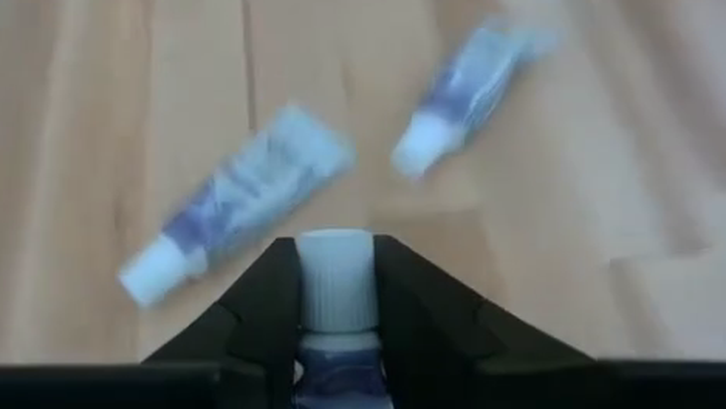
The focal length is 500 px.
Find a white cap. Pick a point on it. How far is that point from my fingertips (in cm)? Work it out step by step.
Where the fingertips would meet: at (337, 250), depth ≈ 11.0 cm
White cap: at (335, 268), depth ≈ 9.5 cm
Forward = object depth - fingertip depth = 9.5 - 11.0 = -1.5 cm
Right of the fingertips ≈ -0.2 cm
Down from the fingertips ≈ 0.1 cm
Total distance = √(forward² + right² + down²) = √((-1.5)² + (-0.2)² + 0.1²) = 1.5 cm
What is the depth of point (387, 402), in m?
0.092
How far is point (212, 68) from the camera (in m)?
0.232
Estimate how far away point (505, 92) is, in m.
0.229
